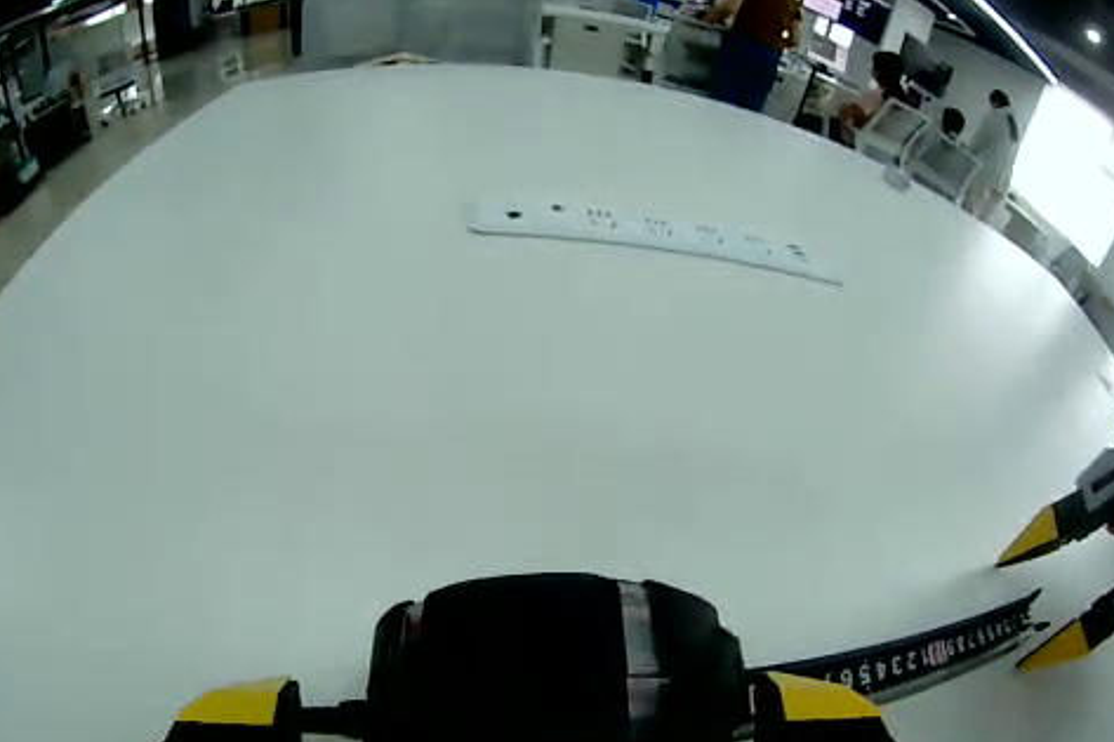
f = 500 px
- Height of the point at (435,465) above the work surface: 0.000 m.
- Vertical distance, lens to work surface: 0.166 m.
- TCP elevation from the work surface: 0.040 m.
